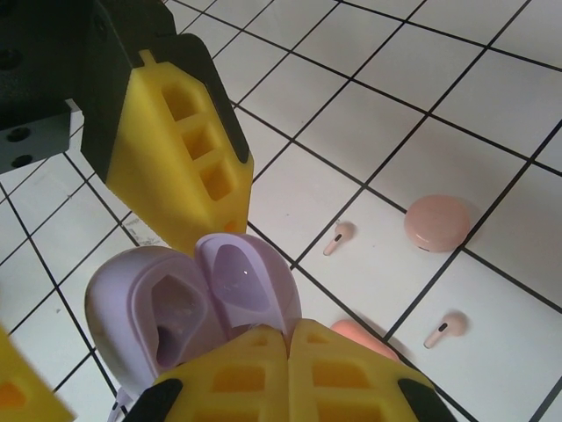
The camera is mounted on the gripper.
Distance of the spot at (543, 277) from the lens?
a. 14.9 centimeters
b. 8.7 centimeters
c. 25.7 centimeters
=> c
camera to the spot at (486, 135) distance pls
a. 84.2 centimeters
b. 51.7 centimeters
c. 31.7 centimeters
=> c
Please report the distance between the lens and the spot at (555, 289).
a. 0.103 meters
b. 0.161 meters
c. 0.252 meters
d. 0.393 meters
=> c
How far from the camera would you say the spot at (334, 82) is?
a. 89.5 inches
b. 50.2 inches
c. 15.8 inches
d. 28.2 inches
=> c
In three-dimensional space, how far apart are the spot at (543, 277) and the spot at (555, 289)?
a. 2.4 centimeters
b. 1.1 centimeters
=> b
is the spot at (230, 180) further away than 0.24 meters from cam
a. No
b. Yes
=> a
